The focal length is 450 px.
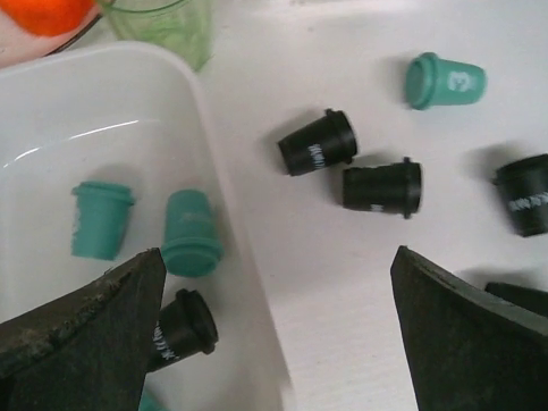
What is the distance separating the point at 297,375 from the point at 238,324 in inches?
1.66

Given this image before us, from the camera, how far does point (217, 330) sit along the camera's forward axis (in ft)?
0.780

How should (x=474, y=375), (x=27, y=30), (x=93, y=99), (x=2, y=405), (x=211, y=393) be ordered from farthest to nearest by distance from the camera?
(x=27, y=30)
(x=93, y=99)
(x=211, y=393)
(x=474, y=375)
(x=2, y=405)

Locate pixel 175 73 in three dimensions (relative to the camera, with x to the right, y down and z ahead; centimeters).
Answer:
(-5.5, -7.3, 24.2)

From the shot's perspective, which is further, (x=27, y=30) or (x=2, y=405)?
(x=27, y=30)

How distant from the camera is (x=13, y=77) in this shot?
237 mm

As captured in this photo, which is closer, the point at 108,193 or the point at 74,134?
the point at 108,193

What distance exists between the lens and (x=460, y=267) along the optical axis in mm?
265

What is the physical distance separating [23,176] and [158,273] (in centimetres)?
19.4

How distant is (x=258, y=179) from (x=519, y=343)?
0.215m

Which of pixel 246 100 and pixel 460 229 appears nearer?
pixel 460 229

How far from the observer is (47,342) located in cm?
7.4

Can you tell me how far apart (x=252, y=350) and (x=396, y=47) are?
0.229 metres

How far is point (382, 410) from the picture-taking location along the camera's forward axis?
0.237 m

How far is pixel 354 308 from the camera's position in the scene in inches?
10.06

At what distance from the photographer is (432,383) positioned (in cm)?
11.0

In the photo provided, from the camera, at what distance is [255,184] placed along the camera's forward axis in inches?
11.06

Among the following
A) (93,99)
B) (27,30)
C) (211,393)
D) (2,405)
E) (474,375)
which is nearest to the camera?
(2,405)

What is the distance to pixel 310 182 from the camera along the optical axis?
28.2 cm

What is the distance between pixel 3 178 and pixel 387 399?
26.6 centimetres

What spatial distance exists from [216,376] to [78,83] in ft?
0.604

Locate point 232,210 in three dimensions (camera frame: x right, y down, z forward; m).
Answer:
(-0.020, 0.002, 0.207)

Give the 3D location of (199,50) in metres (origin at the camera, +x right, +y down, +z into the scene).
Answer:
(-0.049, -0.101, 0.288)
